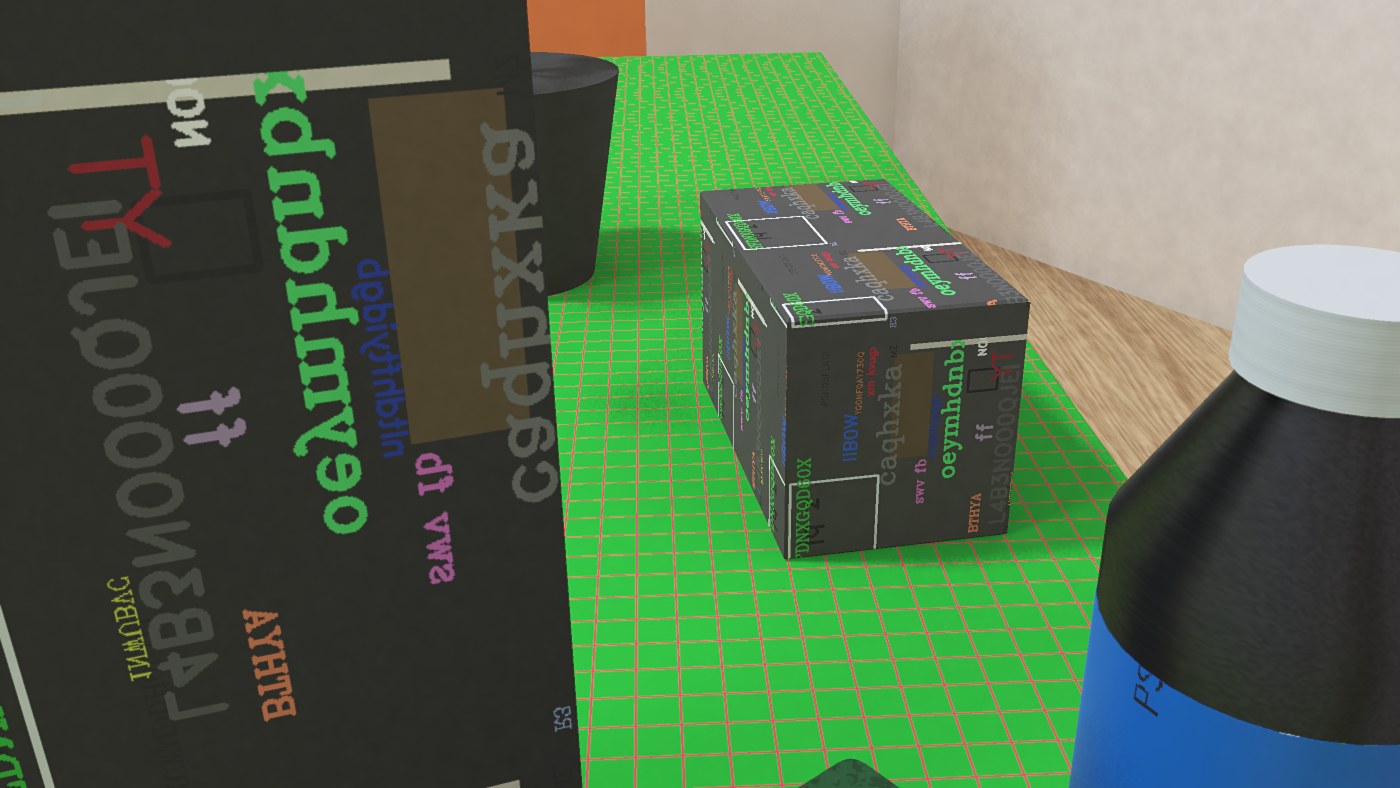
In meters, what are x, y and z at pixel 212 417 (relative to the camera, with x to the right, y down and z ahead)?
(-0.064, 0.003, 0.168)

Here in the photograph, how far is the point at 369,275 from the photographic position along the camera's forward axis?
167 mm

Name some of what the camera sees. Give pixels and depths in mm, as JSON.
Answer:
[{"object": "box", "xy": [860, 366], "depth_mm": 334}]

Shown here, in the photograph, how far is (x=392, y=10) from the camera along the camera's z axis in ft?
0.508

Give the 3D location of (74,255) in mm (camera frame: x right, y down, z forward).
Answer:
(-76, -17, 154)

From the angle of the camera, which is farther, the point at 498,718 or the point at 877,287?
the point at 877,287

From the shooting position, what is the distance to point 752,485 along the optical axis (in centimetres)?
39.0

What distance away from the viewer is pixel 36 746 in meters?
0.178

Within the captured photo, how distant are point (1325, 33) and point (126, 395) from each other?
2832 millimetres

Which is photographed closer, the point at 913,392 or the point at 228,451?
the point at 228,451

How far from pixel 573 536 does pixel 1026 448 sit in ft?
0.499

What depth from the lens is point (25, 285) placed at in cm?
15.4

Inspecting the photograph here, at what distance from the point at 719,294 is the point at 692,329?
0.098 m

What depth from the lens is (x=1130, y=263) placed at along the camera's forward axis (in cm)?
311.6

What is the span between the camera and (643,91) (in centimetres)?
93.6

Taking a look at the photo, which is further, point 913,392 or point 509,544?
point 913,392

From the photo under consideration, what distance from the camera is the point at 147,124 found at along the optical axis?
0.496 feet

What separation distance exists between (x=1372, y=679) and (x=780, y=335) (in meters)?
0.191
